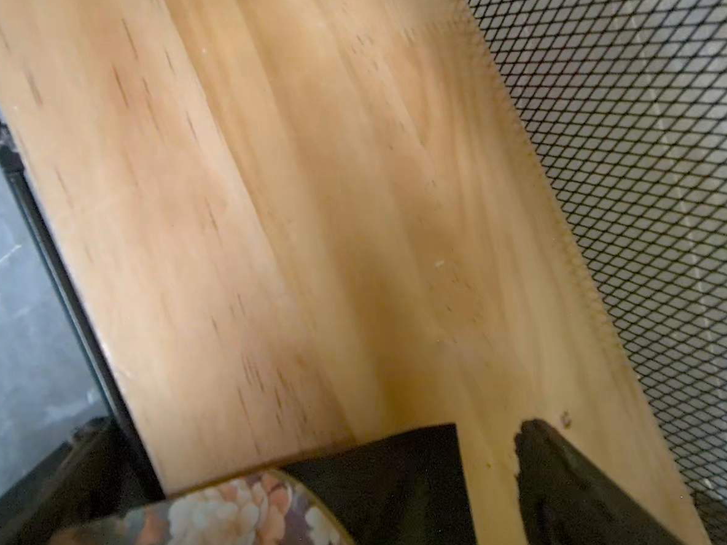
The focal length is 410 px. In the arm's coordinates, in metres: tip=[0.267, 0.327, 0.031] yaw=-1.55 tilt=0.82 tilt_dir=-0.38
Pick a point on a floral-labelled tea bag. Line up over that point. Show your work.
Floral-labelled tea bag: pixel (218, 529)
Going straight down, the gripper lands at: (295, 438)
Offset right in the picture: about -0.022 m
Offset up in the picture: about -0.010 m
Picture right, in the arm's axes = (cos(yaw), sin(yaw)) = (cos(-1.55), sin(-1.55)) = (0.021, -1.000)
Picture up, in the arm's axes = (-sin(yaw), cos(yaw)) = (1.000, 0.021)
Move = offset right * picture right + offset up * picture up = -0.022 * (0.021, -1.000) + (-0.010) * (1.000, 0.021) = (-0.010, 0.022) m
Goal = tip + move = (0.267, 0.327) + (-0.010, 0.022) = (0.257, 0.349) m
Distance to move = sqrt((-0.010)^2 + 0.022^2) = 0.024 m
Lined up to begin with (within 0.02 m)? 0.024 >= 0.02, so no
